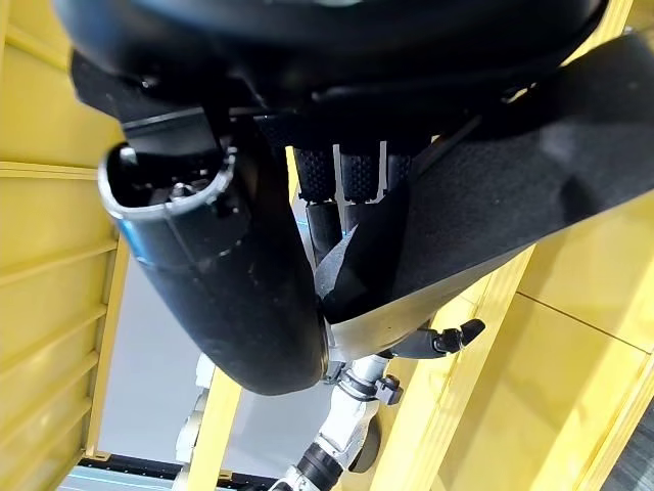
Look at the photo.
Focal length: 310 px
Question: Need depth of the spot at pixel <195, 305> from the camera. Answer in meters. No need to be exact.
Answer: Depth: 0.07 m.

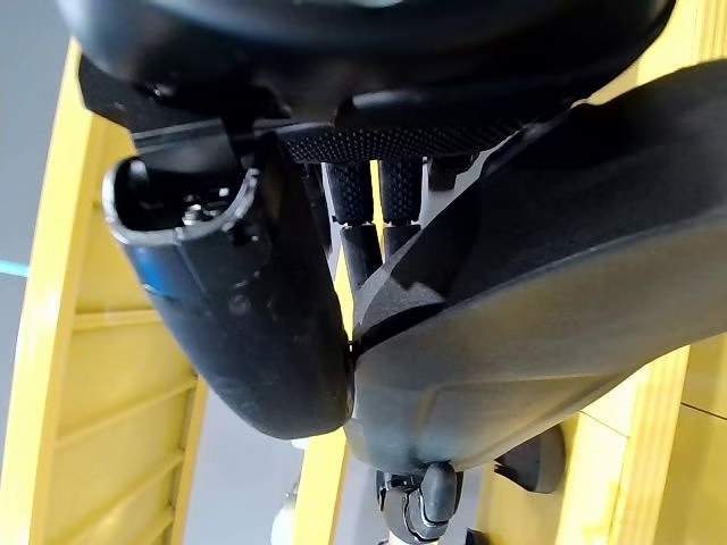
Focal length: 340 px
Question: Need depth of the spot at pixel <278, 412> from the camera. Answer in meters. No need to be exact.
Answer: Depth: 0.08 m.

